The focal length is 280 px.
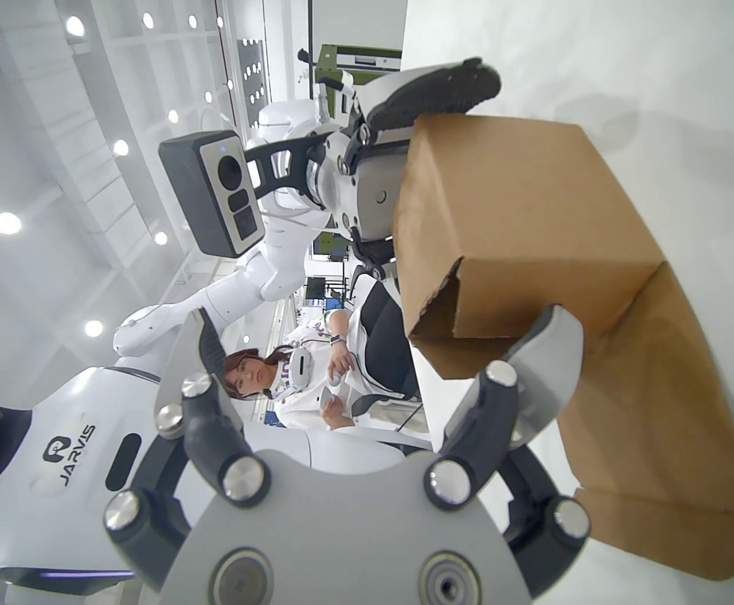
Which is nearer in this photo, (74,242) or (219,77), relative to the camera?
(74,242)

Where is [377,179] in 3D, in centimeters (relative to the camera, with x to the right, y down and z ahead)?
(0.9, -6.6, 16.9)

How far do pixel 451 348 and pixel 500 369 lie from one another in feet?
0.167

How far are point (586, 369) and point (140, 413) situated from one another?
19.87 inches

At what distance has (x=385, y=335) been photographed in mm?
851

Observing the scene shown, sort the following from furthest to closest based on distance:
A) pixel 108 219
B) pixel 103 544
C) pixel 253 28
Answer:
pixel 253 28 > pixel 108 219 > pixel 103 544

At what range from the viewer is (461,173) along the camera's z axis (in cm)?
10.2

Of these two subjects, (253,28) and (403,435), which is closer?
(403,435)

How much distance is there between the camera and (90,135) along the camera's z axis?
3580 mm

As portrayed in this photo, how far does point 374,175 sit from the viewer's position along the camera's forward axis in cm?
16.7

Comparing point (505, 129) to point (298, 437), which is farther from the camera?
point (298, 437)

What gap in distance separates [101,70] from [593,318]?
5.965 meters

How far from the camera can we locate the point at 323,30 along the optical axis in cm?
119.0

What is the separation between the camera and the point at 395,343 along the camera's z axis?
0.834 meters

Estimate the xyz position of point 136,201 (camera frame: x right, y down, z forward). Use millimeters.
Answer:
(-3858, -1441, 4428)

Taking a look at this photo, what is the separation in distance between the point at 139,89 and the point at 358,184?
6.073 m

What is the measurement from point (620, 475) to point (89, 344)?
18.111ft

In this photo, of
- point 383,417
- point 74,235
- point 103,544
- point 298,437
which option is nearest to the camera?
point 103,544

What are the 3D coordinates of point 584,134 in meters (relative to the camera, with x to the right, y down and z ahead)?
(0.101, -0.069, 0.117)

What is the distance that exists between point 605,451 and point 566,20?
0.202 metres

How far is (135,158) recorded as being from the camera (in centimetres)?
420.4

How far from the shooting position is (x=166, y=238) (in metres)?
4.832

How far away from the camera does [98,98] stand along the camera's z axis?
360.4 centimetres
